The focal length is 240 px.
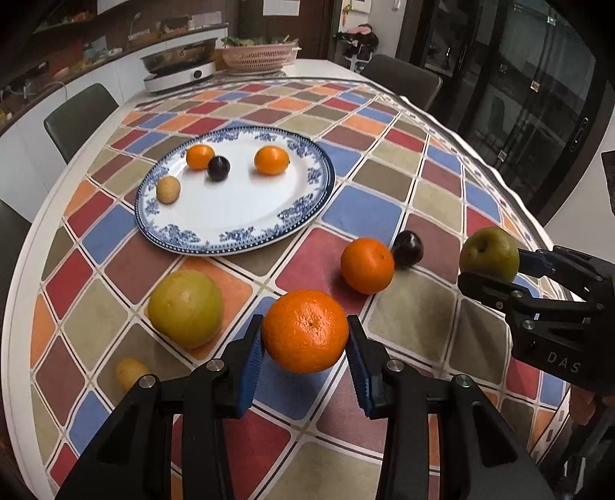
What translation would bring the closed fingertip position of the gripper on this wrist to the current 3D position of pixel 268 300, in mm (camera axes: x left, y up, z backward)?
(26, 6, -37)

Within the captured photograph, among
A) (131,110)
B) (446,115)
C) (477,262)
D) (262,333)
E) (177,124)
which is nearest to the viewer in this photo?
(262,333)

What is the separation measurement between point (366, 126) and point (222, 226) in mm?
308

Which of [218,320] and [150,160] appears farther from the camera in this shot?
[150,160]

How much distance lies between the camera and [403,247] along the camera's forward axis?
0.180 m

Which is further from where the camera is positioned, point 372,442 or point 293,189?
point 293,189

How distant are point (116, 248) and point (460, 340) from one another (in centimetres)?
32.8

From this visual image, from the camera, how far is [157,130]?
1.062ft

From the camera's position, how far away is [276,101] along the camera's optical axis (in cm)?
39.4

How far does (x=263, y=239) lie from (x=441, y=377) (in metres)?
0.174

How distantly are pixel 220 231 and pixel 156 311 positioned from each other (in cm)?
9.4

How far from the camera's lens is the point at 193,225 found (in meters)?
0.193

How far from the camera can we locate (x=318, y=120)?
34.3 cm

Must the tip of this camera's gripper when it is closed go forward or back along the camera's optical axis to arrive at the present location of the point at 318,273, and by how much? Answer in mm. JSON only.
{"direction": "forward", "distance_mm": 53}

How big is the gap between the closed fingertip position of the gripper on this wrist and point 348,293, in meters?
0.057

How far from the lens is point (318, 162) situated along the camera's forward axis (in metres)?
0.247

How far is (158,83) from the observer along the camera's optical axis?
447mm

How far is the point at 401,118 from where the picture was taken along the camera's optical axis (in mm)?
407

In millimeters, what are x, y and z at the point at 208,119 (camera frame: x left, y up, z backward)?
(173, 254, -340)

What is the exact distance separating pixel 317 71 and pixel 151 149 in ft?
2.159

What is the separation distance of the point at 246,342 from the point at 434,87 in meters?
0.789

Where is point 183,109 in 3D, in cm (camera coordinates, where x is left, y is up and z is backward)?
(26.1, 32.6, -38.0)

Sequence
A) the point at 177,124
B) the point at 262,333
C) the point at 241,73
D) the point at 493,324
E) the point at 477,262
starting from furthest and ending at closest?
the point at 241,73, the point at 177,124, the point at 493,324, the point at 477,262, the point at 262,333

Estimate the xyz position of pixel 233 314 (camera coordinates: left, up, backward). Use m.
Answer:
(0.051, -0.037, -0.160)

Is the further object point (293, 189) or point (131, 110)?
point (131, 110)

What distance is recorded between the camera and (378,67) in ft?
2.056

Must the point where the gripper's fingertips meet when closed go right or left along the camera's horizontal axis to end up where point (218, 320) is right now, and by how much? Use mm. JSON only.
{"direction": "left", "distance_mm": 53}
